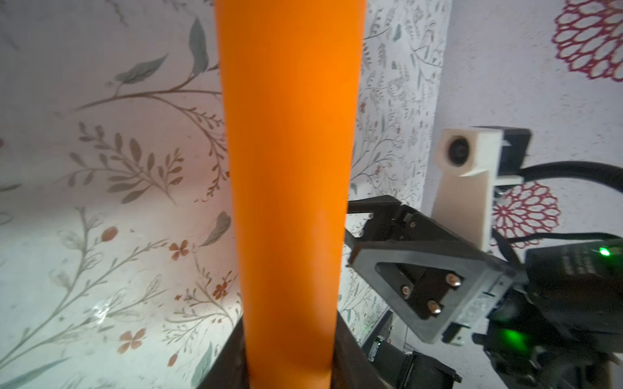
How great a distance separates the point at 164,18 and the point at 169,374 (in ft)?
0.69

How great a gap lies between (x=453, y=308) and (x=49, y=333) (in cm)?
22.3

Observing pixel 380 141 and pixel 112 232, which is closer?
pixel 112 232

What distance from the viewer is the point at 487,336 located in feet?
0.67

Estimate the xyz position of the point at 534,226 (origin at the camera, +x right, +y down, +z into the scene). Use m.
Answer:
(0.552, 0.071, 0.496)

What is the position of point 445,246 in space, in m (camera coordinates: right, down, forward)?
(0.099, 0.033, 0.141)

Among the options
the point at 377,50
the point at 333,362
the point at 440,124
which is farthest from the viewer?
the point at 440,124

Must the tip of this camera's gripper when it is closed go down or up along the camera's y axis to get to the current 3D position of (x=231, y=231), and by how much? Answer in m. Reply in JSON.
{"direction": "up", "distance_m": 0.023}

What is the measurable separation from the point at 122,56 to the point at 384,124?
32.0cm

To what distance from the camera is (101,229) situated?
0.369ft

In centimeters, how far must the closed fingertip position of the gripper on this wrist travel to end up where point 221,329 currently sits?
11.5

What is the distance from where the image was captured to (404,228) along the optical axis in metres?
0.20

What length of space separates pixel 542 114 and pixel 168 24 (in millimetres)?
686

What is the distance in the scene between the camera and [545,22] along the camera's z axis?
1.419 feet

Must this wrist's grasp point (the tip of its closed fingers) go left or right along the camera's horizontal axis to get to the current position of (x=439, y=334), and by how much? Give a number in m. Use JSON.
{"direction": "right", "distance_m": 0.098}

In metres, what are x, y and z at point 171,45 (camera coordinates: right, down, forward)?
(-0.067, -0.076, 0.120)

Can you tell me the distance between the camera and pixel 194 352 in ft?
0.54

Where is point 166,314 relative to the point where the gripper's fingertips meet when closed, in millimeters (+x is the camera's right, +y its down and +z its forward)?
(-82, 25, 50)

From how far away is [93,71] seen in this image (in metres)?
0.10

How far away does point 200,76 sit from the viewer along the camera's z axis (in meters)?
0.13

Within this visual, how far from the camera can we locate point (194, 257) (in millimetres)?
151

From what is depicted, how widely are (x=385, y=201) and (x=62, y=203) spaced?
221 millimetres

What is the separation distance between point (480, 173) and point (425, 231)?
55 millimetres

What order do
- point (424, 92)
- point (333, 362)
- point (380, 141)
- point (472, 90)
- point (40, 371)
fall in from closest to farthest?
1. point (333, 362)
2. point (40, 371)
3. point (380, 141)
4. point (424, 92)
5. point (472, 90)

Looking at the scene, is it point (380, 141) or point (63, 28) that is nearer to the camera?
point (63, 28)

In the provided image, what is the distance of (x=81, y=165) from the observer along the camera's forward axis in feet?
0.34

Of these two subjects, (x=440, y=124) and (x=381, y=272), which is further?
(x=440, y=124)
